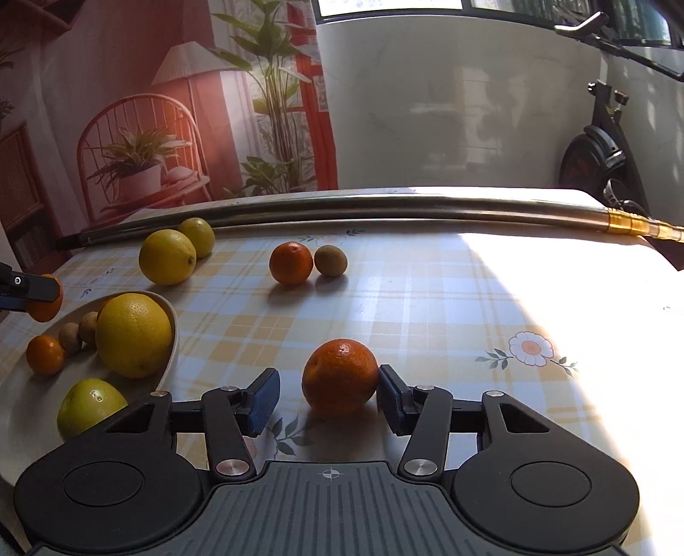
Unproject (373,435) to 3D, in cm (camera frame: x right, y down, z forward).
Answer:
(2.3, 6.6, 14.5)

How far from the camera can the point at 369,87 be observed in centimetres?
111.6

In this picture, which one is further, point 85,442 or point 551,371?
point 551,371

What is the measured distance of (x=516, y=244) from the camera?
26.8 cm

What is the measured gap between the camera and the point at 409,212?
0.328m

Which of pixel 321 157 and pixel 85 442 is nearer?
pixel 85 442

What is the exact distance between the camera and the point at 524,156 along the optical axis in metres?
1.110

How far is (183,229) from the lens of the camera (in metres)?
0.318

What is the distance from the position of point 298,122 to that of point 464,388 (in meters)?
1.112

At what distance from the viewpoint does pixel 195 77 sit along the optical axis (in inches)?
29.92

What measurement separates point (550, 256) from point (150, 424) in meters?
0.318

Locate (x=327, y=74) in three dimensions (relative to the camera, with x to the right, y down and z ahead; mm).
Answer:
(0, -953, 1110)

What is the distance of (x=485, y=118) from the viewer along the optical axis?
1075 millimetres

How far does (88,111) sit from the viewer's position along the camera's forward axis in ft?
2.052

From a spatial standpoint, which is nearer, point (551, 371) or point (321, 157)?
point (551, 371)

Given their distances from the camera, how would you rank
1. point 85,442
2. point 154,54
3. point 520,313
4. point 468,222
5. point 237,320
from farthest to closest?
1. point 154,54
2. point 468,222
3. point 237,320
4. point 520,313
5. point 85,442

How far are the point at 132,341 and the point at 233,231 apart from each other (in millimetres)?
248

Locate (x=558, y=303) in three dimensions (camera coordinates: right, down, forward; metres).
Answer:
(0.174, 0.003, 0.194)

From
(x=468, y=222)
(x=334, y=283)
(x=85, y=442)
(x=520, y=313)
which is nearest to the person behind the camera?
(x=85, y=442)

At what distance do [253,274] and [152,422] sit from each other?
0.231m

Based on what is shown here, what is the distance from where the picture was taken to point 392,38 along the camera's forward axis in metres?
0.962

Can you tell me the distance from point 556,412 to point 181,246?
318mm

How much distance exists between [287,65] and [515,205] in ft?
3.254
